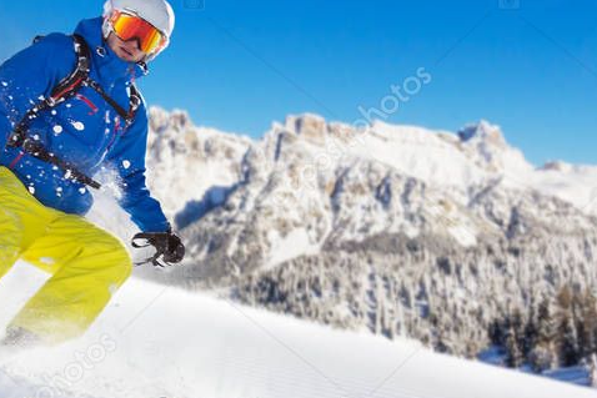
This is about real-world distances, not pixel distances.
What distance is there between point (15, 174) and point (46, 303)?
101cm

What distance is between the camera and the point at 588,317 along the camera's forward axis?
76094 mm

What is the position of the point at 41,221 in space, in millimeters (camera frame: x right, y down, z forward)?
(-1844, 163, 5610)

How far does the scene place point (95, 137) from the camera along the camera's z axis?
583cm

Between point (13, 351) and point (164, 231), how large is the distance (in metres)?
1.64

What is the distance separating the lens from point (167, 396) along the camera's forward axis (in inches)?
211

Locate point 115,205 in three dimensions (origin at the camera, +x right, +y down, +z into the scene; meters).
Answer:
(-1.55, 0.05, 6.62)

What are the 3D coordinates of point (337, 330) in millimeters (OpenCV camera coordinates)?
(627, 2111, 12643)

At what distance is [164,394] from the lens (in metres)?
5.34

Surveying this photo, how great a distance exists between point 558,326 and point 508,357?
5.81m

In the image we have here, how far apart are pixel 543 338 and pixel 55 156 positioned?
76.4 metres

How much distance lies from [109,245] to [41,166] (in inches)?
29.7

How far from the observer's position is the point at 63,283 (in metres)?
5.37

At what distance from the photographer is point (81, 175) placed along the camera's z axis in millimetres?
5827

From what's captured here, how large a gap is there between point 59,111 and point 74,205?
72cm

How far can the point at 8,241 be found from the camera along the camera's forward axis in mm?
5155

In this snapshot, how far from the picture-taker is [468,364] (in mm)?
10822

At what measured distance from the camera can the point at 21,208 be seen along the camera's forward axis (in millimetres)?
5445
